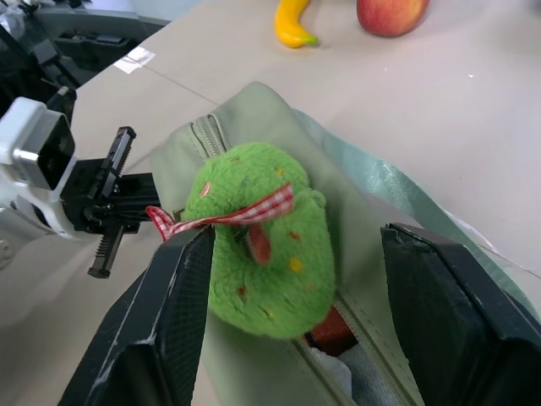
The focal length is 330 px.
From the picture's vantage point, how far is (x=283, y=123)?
0.500 feet

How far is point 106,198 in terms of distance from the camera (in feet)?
0.712

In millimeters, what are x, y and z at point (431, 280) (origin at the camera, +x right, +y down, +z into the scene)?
(35, 16, 69)

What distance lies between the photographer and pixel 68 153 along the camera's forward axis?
0.678 ft

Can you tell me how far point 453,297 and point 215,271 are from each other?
7.0 centimetres

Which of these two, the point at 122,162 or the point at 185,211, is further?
the point at 122,162

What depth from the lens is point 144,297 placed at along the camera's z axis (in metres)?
0.065

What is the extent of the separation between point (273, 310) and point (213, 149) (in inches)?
3.29

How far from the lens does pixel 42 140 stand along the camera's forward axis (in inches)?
7.13

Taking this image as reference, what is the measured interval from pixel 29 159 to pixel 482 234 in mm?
281

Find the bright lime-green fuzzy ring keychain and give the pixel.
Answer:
(261, 244)

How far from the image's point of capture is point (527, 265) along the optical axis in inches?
8.11

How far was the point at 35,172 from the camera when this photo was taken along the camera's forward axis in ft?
0.601

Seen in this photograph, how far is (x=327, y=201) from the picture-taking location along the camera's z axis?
4.81 inches

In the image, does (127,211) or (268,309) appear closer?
(268,309)

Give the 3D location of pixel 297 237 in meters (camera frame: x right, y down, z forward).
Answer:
(0.009, 0.010, 0.101)

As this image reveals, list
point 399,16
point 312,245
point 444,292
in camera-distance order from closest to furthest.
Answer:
point 444,292 < point 312,245 < point 399,16

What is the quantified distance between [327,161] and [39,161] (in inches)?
6.11
